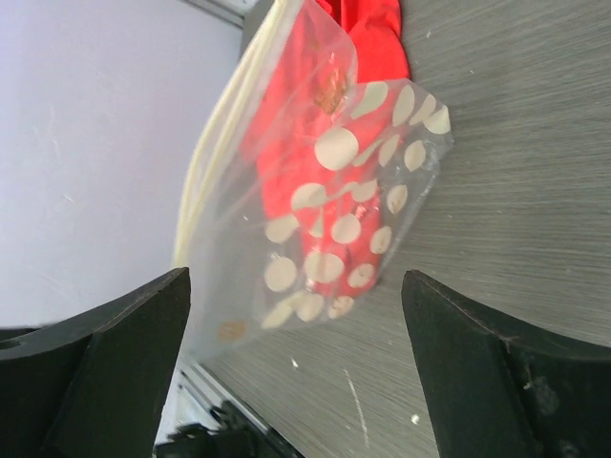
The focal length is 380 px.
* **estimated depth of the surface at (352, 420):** 0.400 m
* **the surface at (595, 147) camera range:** 0.255 m
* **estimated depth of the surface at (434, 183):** 0.354 m
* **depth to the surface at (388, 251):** 0.376 m
